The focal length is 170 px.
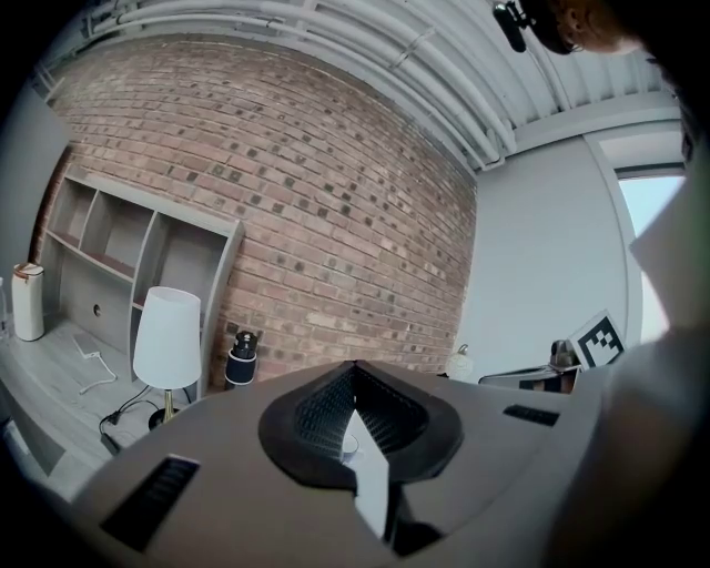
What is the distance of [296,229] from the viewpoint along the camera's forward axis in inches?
23.34

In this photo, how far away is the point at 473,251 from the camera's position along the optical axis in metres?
1.149

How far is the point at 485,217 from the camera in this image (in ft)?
3.681

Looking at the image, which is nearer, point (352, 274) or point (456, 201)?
point (352, 274)

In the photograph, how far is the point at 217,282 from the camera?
0.380 meters

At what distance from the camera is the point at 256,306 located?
54.4 centimetres

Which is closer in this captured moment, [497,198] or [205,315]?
[205,315]

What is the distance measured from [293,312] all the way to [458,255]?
3.599ft

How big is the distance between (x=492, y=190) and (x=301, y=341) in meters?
1.811

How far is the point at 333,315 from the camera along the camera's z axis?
0.672 metres

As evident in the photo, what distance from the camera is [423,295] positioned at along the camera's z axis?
0.898 meters

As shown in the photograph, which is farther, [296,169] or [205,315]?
[296,169]

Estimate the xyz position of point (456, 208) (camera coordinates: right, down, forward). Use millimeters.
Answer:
(742, -542, 1040)

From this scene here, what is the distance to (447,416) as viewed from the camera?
0.048m

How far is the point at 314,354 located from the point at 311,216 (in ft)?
1.796

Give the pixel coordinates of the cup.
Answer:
[348,446]

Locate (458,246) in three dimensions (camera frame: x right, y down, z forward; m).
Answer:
(0.736, -0.255, 1.048)

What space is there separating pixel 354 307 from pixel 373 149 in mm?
799
